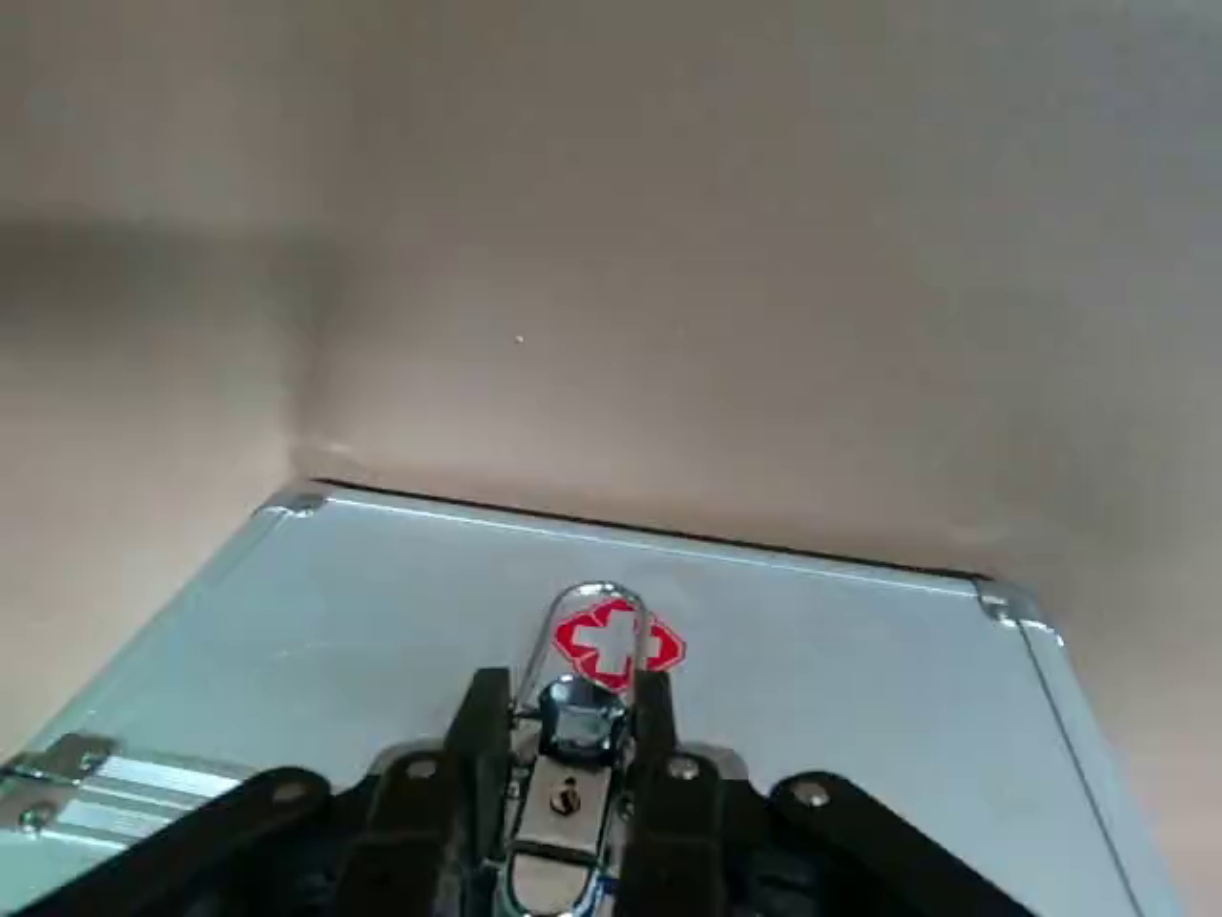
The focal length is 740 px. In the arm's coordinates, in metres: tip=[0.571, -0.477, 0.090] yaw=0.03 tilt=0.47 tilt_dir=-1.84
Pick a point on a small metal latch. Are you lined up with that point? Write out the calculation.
Small metal latch: at (556, 793)
Going straight down, the gripper lands at: (575, 709)
Offset right in the image ≈ 0.000 m
Offset up in the image ≈ -0.003 m
Image right, in the arm's axes = (cos(yaw), sin(yaw)) = (cos(0.03), sin(0.03)) = (1.000, 0.030)
Image up, in the arm's axes = (-sin(yaw), cos(yaw)) = (-0.030, 1.000)
Move = offset right × image right + offset up × image up = 0.000 × (1.000, 0.030) + (-0.003) × (-0.030, 1.000) = (0.000, -0.003) m
Goal = tip + move = (0.571, -0.477) + (0.000, -0.003) = (0.571, -0.480) m
Length of the move = √(0.000² + (-0.003)²) = 0.003 m
Lined up (within 0.02 m)? 0.003 < 0.02, so yes
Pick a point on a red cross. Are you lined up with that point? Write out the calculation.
Red cross: at (617, 637)
Going straight down, the gripper lands at: (575, 709)
Offset right in the image ≈ 0.004 m
Offset up in the image ≈ -0.013 m, after correcting for the viewing angle (in raw pixels, the point is above the landing spot)
Image right, in the arm's axes = (cos(yaw), sin(yaw)) = (cos(0.03), sin(0.03)) = (1.000, 0.030)
Image up, in the arm's axes = (-sin(yaw), cos(yaw)) = (-0.030, 1.000)
Move = offset right × image right + offset up × image up = 0.004 × (1.000, 0.030) + (-0.013) × (-0.030, 1.000) = (0.004, -0.013) m
Goal = tip + move = (0.571, -0.477) + (0.004, -0.013) = (0.575, -0.490) m
Length of the move = √(0.004² + (-0.013)²) = 0.014 m
Lined up (within 0.02 m)? 0.014 < 0.02, so yes
